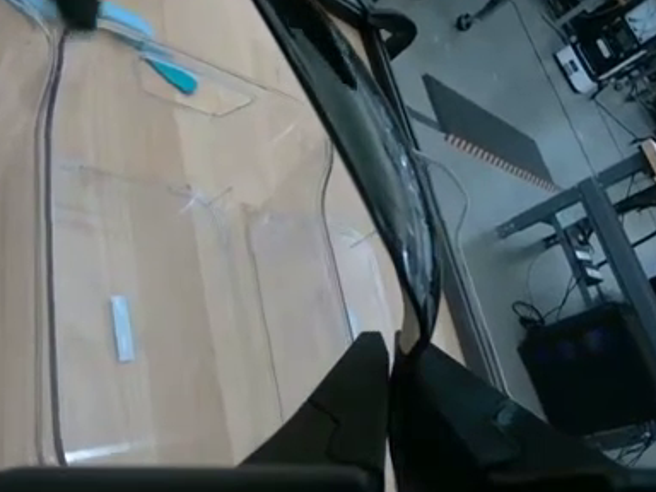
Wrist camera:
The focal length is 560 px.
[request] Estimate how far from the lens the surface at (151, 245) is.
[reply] 35.3 centimeters
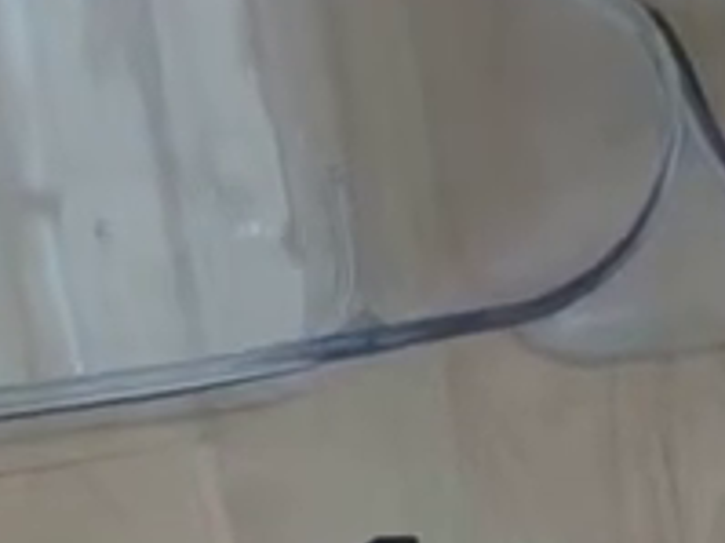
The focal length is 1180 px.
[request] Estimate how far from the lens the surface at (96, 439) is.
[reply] 21.6 centimeters
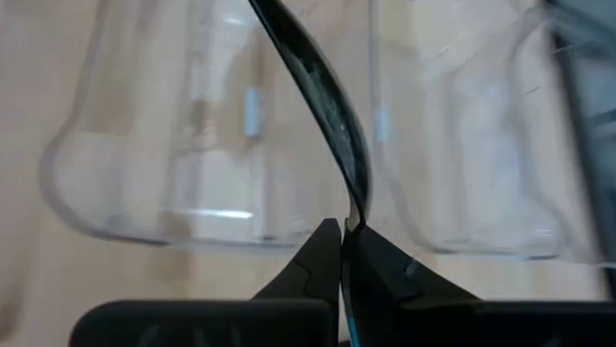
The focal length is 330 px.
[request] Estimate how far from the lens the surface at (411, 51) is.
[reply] 39.3 centimeters
